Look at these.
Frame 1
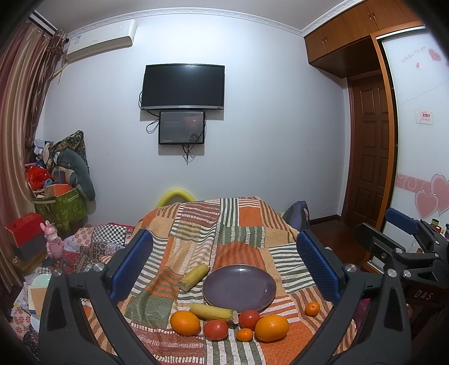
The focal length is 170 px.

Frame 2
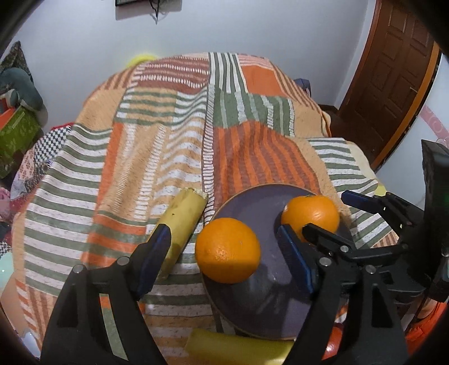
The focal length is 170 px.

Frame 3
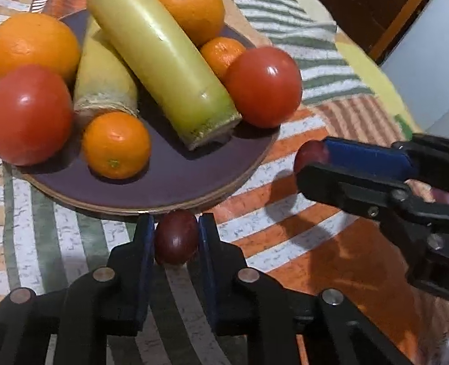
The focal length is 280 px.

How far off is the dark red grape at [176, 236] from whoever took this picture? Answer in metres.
about 0.1 m

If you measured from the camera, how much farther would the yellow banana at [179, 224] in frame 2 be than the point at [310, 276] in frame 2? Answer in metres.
about 0.1 m

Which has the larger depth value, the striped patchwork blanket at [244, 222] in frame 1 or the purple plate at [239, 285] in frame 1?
the striped patchwork blanket

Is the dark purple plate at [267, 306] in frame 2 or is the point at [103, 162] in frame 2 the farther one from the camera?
the point at [103, 162] in frame 2

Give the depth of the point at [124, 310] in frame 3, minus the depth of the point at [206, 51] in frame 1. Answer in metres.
-1.2 m

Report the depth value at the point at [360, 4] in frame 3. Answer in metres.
about 1.5 m

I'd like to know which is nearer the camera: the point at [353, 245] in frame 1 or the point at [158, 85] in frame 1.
the point at [158, 85] in frame 1

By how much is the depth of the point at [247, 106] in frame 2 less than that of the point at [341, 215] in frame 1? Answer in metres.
1.7 m

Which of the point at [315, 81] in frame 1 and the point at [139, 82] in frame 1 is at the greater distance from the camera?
the point at [315, 81] in frame 1

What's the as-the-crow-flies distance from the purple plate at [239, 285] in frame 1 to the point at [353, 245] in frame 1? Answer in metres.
about 1.8 m

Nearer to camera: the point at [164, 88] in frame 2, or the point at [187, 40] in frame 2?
the point at [164, 88] in frame 2

